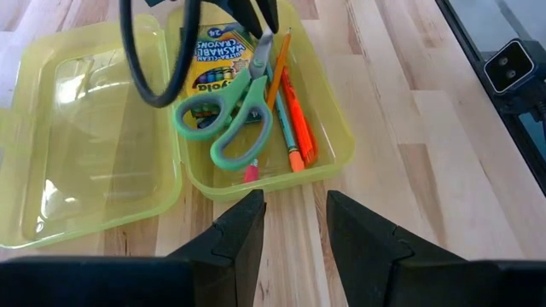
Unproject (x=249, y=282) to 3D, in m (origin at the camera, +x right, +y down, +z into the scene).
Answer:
(-0.007, 0.034, 0.075)

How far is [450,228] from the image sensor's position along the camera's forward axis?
235 mm

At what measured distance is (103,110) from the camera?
26.2 cm

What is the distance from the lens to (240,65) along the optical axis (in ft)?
0.876

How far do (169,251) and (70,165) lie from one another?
116 mm

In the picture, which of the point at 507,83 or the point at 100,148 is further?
the point at 507,83

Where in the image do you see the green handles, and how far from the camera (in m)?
[230, 128], 0.227 m

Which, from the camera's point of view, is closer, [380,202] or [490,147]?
[380,202]

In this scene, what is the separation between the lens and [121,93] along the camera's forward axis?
274 mm

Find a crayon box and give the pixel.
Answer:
(213, 60)

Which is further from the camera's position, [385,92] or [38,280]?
[385,92]

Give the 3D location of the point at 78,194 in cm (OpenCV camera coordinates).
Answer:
(-16.0, 3.1, 22.2)

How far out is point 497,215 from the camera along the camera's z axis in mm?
244

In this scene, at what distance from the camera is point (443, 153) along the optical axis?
0.271m

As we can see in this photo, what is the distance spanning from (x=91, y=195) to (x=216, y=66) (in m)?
0.156

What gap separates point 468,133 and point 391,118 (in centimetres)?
8.3

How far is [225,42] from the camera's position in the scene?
281 mm

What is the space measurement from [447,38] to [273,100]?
26.5cm

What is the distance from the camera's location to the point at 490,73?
309 millimetres
